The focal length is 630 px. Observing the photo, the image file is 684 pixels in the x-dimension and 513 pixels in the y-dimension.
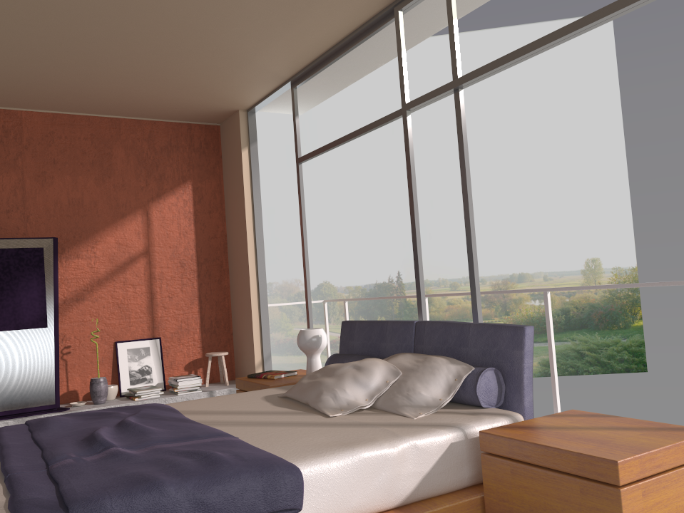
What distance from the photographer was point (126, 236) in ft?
21.4

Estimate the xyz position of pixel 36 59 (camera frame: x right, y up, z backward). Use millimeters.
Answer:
(-2408, 1556, -4966)

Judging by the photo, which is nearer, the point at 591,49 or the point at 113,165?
the point at 113,165

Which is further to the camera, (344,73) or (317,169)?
(317,169)

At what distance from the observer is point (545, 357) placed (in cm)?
2235

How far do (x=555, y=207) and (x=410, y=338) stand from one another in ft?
66.5

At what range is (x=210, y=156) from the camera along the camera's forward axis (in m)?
7.08

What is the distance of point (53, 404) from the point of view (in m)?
5.62

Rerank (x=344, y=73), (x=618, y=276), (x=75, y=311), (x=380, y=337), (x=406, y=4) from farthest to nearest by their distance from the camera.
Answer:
(x=618, y=276), (x=75, y=311), (x=344, y=73), (x=406, y=4), (x=380, y=337)

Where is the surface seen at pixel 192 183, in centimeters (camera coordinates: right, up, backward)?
(-164, 80, -695)

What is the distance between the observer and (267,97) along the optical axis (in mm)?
6273

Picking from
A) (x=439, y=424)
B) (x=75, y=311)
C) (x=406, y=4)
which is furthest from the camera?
(x=75, y=311)

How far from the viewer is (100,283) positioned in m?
6.36

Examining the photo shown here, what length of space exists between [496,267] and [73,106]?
60.9 ft

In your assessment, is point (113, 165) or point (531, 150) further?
point (531, 150)

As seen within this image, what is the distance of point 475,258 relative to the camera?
3.91m

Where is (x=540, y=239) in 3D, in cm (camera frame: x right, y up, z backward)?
(707, 62, -2255)

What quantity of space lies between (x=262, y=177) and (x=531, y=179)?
9910mm

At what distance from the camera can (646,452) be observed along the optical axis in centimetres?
208

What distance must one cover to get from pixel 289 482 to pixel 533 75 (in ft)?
75.6

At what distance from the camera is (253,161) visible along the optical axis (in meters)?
6.68

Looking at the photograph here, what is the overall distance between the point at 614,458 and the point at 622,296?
862 inches

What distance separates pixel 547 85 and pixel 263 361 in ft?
64.1
